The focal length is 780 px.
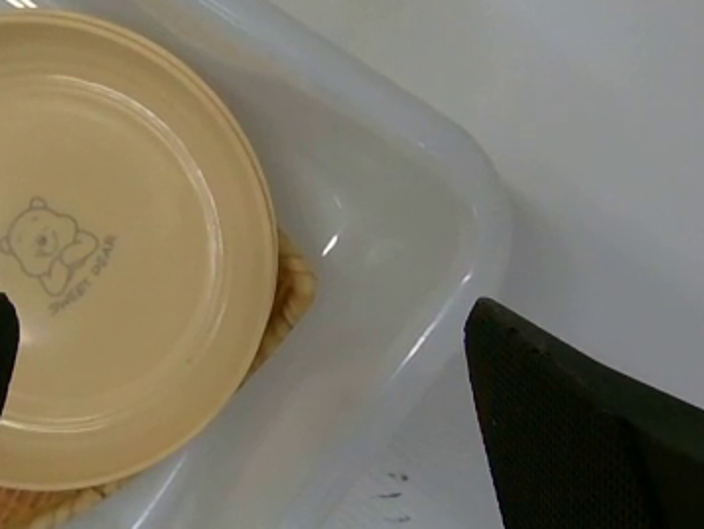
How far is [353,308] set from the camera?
325 mm

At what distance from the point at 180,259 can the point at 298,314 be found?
5.6cm

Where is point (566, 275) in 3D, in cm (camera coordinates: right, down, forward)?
(10.7, 0.5, 40.5)

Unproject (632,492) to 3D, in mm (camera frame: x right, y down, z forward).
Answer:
(29, 24, 85)

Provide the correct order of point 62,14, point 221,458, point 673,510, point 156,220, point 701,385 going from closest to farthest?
point 673,510
point 62,14
point 156,220
point 221,458
point 701,385

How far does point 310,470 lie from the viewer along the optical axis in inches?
10.50

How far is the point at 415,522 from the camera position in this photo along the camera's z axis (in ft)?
1.35

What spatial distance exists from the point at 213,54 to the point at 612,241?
23.1cm

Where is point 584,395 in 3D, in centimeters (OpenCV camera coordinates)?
(2.8, 1.6, 9.9)

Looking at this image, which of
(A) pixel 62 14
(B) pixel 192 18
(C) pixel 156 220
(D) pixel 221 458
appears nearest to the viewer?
(B) pixel 192 18

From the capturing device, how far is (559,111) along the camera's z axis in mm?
393

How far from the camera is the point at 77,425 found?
0.33m

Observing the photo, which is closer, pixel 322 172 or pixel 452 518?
pixel 322 172

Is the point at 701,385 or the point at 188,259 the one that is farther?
the point at 701,385

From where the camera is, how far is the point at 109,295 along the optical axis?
33.4cm

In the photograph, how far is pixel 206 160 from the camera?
315 millimetres

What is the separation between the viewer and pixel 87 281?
13.08 inches

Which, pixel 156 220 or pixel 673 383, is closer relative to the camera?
pixel 156 220

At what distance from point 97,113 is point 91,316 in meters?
0.09

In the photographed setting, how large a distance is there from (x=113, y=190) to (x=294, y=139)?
8.3cm

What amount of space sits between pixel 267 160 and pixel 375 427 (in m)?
0.15

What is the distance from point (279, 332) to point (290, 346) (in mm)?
16

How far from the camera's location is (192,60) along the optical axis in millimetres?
303
